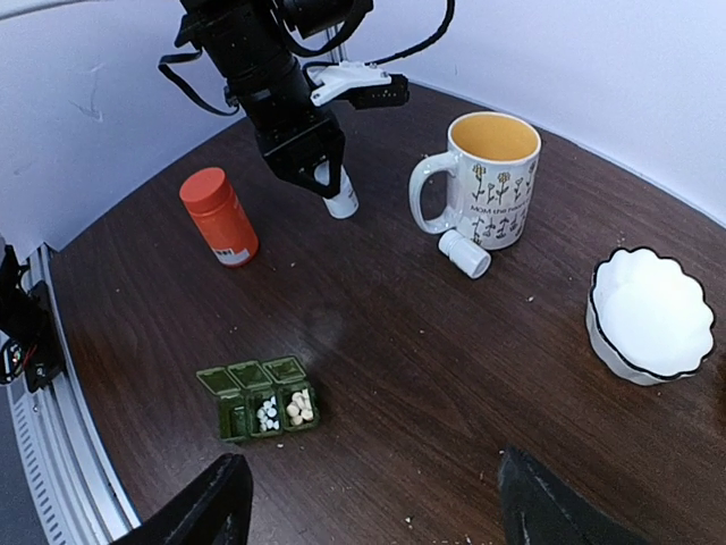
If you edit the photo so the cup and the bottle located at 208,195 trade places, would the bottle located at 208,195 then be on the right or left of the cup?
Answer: right
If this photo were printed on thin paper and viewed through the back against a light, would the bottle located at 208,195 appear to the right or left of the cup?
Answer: right
